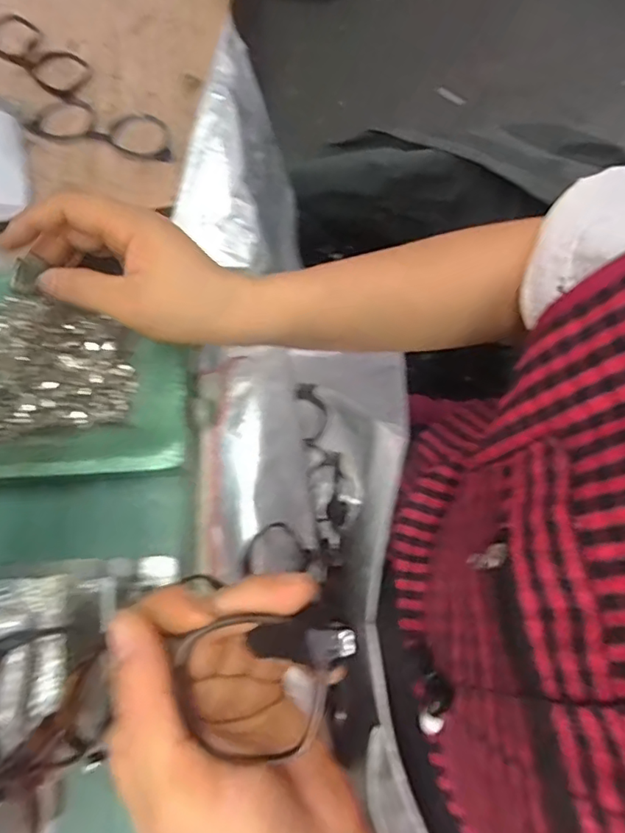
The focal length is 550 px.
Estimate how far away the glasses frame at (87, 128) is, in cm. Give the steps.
Edge pixels: (24, 123), (174, 154)
Physical size ≈ 16.0 cm
Apparent size = √((174 − 24)² + (154 − 123)²) = 153 px
Depth = focal length × physical size ÷ apparent size = 550 × 16.0 ÷ 153 = 57.5 cm
